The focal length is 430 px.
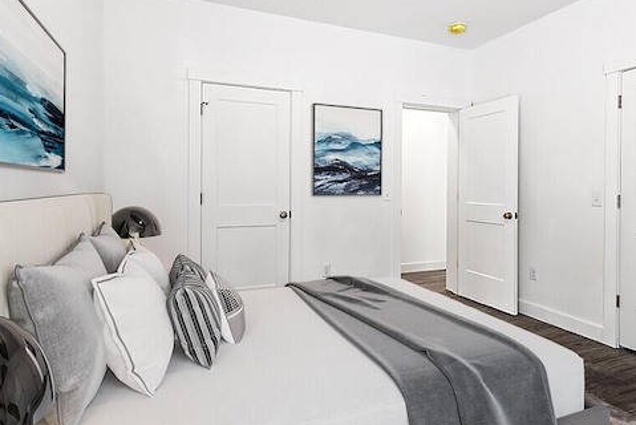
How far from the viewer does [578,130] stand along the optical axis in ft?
10.8

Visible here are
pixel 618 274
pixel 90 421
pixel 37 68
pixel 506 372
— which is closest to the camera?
pixel 90 421

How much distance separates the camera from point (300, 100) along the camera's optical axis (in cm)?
385

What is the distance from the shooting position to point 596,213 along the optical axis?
3154 mm

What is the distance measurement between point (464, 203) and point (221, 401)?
146 inches

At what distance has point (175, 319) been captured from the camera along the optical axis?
1459 mm

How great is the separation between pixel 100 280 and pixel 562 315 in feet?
11.4

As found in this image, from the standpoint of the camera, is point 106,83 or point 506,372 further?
point 106,83

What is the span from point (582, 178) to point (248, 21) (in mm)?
3007

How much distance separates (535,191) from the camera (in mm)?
3716

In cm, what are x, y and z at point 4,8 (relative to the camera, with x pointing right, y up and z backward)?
(-100, 65, -145)

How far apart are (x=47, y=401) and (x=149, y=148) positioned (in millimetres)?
3038

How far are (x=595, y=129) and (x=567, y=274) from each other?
3.83 ft

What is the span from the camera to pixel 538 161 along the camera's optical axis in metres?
3.68

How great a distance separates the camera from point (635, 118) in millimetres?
2867

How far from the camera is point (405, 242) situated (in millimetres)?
5957

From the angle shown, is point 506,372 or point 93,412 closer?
point 93,412

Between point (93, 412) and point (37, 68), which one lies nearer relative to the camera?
point (93, 412)

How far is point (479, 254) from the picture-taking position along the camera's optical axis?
4.18 meters

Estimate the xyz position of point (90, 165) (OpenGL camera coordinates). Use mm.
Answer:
(-1447, 304, -2885)

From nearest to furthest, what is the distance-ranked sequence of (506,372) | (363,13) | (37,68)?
(506,372)
(37,68)
(363,13)

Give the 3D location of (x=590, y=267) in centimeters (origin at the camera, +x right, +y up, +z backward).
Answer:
(211, -43, -323)

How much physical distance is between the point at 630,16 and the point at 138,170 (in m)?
3.76
